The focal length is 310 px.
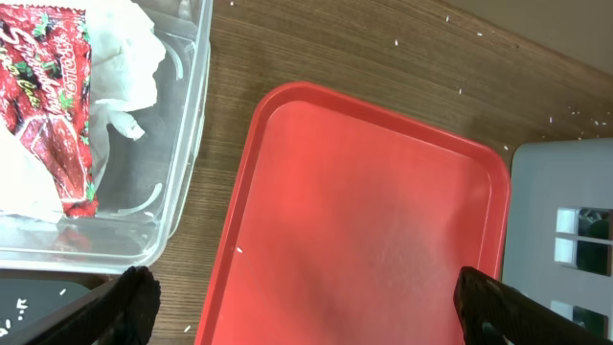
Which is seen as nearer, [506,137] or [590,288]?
[590,288]

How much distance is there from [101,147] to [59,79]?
0.049 meters

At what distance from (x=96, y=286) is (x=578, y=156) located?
1.505 ft

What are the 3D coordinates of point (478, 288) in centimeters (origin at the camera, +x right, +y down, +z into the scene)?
(4.6, 3.1, 8.3)

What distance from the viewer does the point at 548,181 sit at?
334 millimetres

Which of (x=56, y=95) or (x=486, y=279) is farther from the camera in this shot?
(x=56, y=95)

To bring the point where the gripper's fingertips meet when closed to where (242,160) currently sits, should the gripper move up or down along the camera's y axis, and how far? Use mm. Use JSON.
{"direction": "up", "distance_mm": 45}

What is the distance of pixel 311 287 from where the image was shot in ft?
0.958

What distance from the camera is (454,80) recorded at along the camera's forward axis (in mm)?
354

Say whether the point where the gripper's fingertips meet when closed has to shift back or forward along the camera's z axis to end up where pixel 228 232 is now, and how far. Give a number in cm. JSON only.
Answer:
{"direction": "forward", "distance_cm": 16.7}

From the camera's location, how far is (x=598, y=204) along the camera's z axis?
0.952 ft

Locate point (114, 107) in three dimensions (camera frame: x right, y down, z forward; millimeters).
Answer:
(-140, -48, 224)

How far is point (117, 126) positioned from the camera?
236 mm

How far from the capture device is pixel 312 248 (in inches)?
11.57

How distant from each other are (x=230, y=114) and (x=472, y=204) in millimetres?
281

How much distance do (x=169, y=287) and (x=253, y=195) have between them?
10.3cm

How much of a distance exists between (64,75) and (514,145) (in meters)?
0.448

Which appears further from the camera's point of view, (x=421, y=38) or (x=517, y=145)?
(x=517, y=145)

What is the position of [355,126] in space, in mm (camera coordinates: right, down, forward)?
(49, -46, 311)

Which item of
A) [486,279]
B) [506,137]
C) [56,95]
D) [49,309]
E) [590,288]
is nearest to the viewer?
[486,279]

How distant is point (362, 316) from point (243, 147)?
0.659ft

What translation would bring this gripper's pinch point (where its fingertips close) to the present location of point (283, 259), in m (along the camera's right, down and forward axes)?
(-0.020, 0.045, 0.190)

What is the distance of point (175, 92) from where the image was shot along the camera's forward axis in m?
0.263

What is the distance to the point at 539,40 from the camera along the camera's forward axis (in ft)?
1.295

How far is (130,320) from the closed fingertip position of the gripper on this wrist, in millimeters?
48

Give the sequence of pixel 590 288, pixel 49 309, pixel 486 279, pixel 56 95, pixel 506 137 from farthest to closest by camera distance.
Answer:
pixel 506 137
pixel 590 288
pixel 49 309
pixel 56 95
pixel 486 279

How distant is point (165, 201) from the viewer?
0.846 ft
